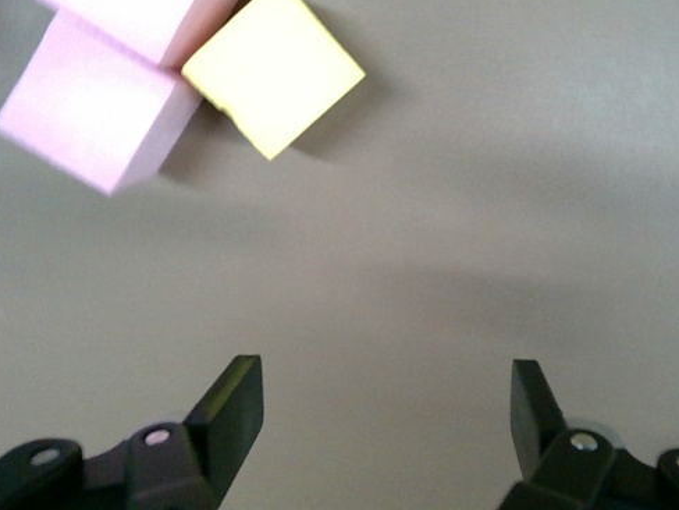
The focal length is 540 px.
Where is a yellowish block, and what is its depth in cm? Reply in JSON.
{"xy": [272, 67], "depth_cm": 25.4}
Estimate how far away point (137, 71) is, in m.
0.25
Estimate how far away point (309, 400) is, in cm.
35.4
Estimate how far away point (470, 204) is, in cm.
33.7
